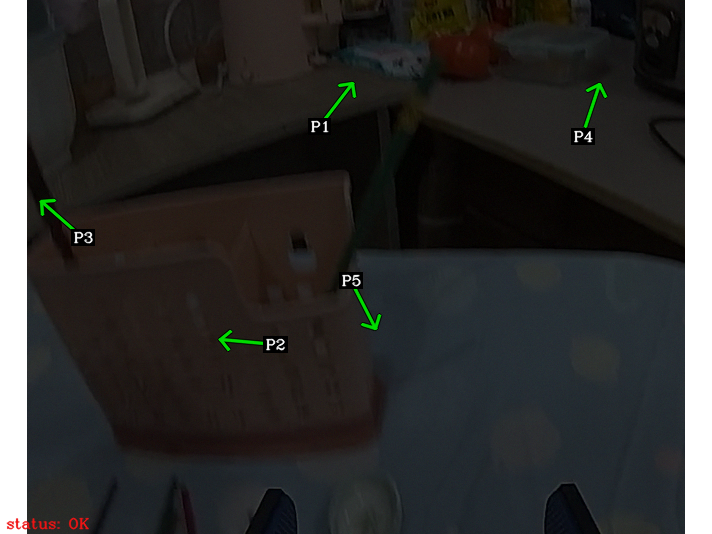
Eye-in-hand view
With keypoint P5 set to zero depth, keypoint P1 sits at 39.4 cm.
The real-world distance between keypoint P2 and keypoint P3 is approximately 11.5 cm.
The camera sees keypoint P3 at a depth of 24.3 cm.
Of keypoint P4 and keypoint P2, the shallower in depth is keypoint P2.
